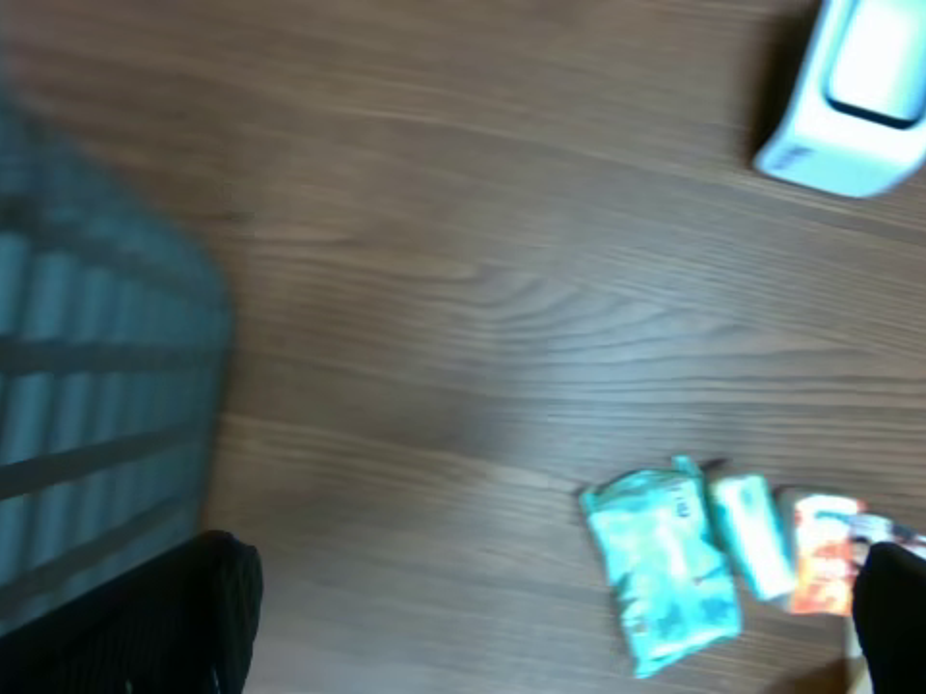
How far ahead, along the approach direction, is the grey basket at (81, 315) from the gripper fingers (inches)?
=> approximately 4.4 in
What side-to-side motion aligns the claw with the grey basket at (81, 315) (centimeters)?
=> left: 15.0 cm
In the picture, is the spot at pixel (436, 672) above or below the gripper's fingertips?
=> below
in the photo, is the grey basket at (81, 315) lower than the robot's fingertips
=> no
